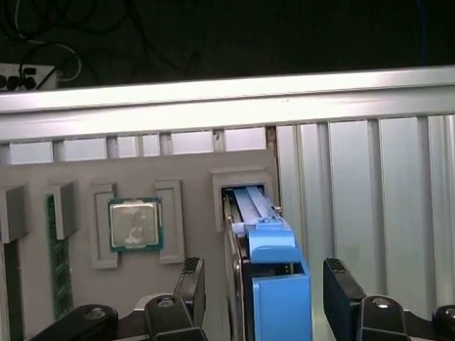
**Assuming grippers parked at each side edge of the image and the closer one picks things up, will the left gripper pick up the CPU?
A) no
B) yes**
B

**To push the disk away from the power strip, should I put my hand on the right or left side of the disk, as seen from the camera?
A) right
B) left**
B

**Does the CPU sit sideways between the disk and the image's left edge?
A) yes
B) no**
A

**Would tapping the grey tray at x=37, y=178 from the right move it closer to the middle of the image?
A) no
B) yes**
A

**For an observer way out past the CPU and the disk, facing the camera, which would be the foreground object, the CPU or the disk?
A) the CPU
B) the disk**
A

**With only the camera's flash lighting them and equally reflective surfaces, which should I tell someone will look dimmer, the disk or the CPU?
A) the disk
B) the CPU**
B

